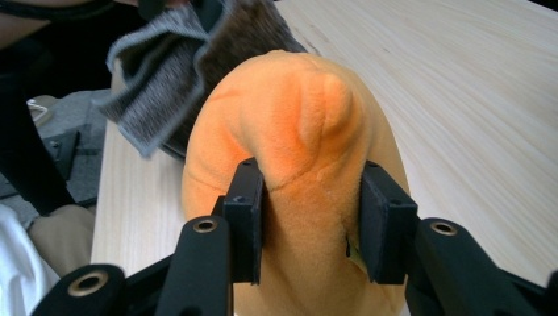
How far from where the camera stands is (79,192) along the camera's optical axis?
1.110 metres

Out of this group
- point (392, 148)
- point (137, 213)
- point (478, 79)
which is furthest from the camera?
point (478, 79)

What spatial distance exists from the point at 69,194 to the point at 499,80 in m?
0.634

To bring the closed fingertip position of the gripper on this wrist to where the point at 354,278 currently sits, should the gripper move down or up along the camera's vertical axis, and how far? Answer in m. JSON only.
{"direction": "down", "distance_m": 0.030}

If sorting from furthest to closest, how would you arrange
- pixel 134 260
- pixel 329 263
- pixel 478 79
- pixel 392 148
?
pixel 478 79
pixel 134 260
pixel 392 148
pixel 329 263

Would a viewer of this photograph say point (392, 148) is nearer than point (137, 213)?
Yes

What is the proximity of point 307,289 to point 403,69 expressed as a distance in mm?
317

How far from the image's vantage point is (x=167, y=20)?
0.177 meters

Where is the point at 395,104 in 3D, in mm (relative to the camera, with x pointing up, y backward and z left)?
(55, -293, -120)

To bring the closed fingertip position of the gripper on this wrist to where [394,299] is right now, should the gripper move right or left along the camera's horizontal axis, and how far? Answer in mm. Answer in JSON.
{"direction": "right", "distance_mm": 30}

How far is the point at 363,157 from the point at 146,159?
0.233 meters

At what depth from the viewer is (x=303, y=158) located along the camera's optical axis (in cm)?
8.3

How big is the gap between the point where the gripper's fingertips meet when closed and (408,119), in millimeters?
207

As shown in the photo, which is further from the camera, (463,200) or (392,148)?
(463,200)

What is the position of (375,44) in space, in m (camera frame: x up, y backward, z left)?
(0.150, -0.376, -0.128)

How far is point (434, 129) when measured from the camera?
26.5 centimetres

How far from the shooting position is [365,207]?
0.084 metres

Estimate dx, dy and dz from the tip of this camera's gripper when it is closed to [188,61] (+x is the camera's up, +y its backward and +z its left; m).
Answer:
(0.070, -0.076, 0.068)

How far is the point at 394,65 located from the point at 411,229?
12.40 inches

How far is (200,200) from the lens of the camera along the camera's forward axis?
0.099 meters

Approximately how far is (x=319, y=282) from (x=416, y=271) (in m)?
0.028

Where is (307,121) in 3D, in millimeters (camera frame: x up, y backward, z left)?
(10, -83, -8)

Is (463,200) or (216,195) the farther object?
(463,200)

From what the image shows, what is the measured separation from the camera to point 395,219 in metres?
0.071

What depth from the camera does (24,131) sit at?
1.229 feet

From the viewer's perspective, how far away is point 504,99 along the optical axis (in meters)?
0.284

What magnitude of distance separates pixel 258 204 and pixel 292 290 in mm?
32
